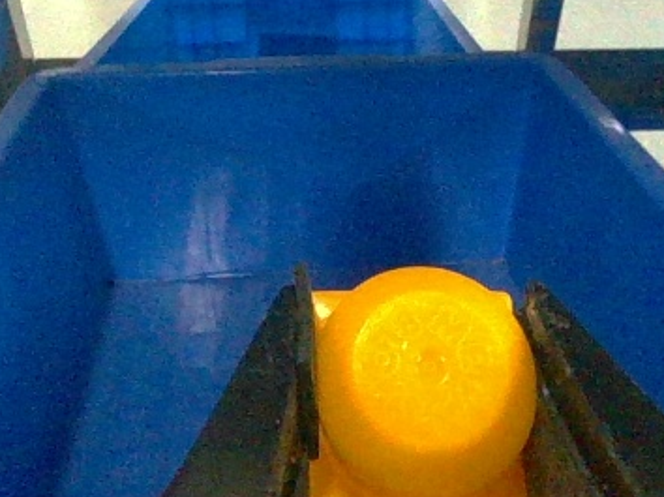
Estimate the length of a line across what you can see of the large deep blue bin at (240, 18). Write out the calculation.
Physical size ~ 33.6 cm
Endpoints: (119, 23), (451, 12)
Size in pixels = sqrt((451 - 119)**2 + (23 - 12)**2) = 332 px
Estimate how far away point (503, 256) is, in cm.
59.1
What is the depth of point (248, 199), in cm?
56.0
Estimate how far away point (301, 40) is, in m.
0.961
